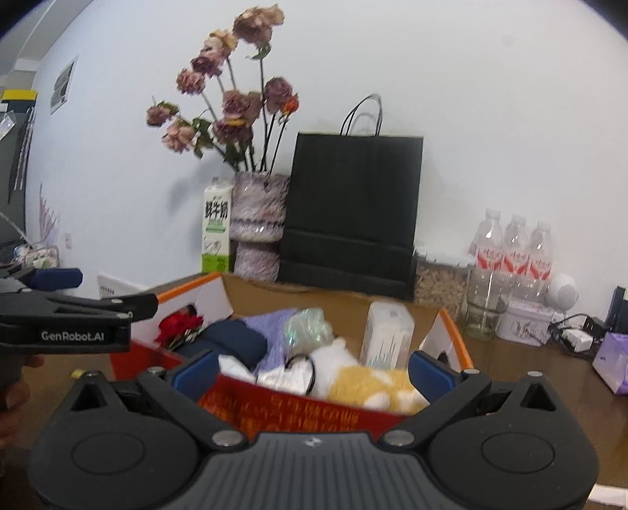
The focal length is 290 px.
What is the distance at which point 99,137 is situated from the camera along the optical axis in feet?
2.978

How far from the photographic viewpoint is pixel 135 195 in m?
0.875

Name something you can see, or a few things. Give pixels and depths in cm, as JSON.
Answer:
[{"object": "plush toy", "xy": [373, 383], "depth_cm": 21.7}]

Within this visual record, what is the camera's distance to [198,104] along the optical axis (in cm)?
70.3

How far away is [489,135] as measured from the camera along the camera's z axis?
479mm

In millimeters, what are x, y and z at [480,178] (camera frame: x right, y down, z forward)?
(347, -221, 513)

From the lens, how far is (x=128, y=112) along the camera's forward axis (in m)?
0.813

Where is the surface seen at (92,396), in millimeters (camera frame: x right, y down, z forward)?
(-68, 35, 65)

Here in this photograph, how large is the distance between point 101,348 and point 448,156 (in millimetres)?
640

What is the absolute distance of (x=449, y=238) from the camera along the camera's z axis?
56.9cm

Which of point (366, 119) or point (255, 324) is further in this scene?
point (366, 119)

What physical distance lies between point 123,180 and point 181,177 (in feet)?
1.142

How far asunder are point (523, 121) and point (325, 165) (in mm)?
457

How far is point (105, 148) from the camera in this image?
0.899 m

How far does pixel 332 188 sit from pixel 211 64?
13.37 inches

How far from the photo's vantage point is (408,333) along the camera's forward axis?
0.894 feet

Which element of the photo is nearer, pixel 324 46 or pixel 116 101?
pixel 324 46

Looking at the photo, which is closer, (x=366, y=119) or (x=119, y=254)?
(x=366, y=119)
